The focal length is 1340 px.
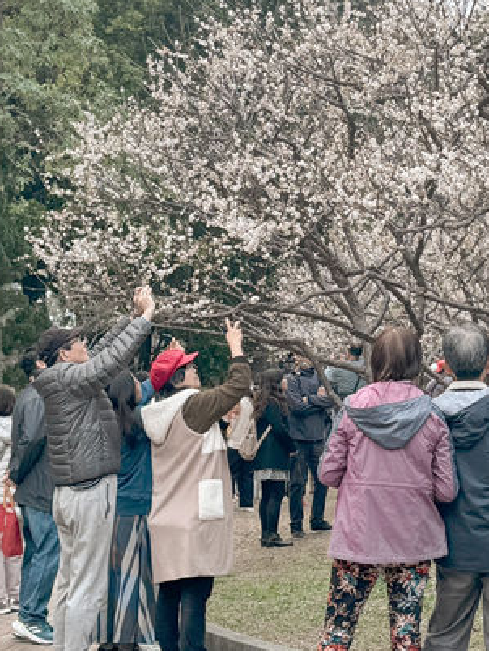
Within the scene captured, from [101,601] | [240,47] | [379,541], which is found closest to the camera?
[379,541]

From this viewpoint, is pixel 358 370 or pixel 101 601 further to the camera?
pixel 358 370

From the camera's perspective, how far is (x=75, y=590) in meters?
7.26

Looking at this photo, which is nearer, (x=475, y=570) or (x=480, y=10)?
(x=475, y=570)

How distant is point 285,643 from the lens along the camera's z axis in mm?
8042

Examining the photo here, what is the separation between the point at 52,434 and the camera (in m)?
7.31

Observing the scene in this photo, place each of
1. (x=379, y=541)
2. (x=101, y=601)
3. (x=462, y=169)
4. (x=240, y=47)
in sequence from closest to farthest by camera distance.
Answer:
(x=379, y=541) < (x=101, y=601) < (x=462, y=169) < (x=240, y=47)

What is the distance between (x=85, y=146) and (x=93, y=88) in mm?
6016

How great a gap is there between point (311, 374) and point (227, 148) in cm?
363

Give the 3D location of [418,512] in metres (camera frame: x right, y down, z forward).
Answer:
(0.71, 0.75, 5.52)

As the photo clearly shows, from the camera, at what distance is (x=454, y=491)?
5560mm

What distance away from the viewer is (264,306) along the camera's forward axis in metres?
13.1

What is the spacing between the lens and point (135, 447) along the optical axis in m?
7.69

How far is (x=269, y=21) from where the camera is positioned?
18148 mm

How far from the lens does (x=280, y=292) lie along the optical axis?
835 inches

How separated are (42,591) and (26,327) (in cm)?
2406

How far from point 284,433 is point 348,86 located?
3.38m

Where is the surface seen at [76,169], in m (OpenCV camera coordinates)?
(-2.34, -2.18, 18.77)

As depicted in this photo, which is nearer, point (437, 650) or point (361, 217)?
point (437, 650)

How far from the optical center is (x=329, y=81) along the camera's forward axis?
12600 mm

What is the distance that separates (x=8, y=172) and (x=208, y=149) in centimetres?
1428

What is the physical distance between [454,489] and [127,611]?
299 centimetres

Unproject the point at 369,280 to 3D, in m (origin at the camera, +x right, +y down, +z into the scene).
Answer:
(1.36, -0.48, 14.53)
